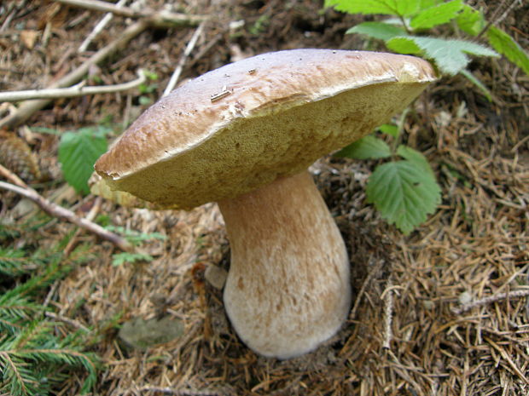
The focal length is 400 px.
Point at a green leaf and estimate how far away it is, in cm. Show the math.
Position in the image: (440, 51)
Edge pixels: (386, 43), (497, 55)
Size in pixels = sqrt((497 - 386)^2 + (55 - 43)^2) = 112 px
Physical size ≈ 5.7 cm
Distance = focal length * physical size / size in pixels = 400 * 5.7 / 112 = 20.4 cm
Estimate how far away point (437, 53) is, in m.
0.198
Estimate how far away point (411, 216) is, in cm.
25.1
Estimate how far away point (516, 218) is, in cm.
26.2
